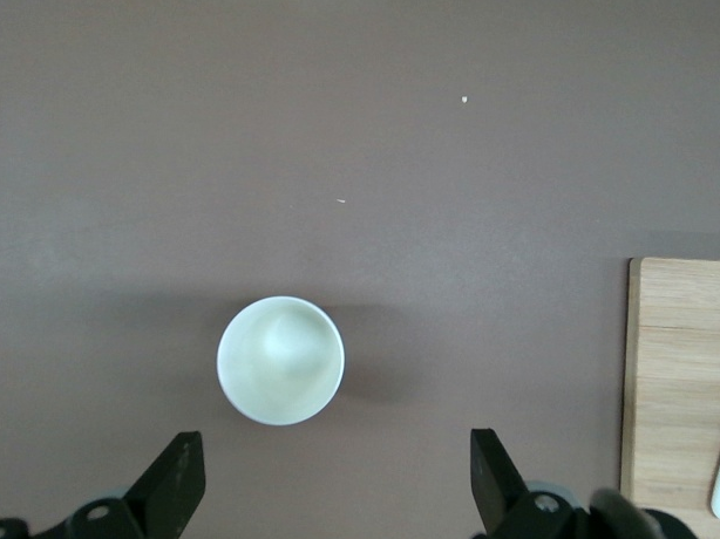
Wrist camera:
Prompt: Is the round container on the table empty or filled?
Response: The round container appears to be empty.

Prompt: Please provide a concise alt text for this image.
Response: A robot gripper's view of a white cup on a grey-brown surface, with a light wooden board at the right edge.

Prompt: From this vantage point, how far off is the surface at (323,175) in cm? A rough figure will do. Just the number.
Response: 36

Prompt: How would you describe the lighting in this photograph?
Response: Somewhat dim, with soft shadows.

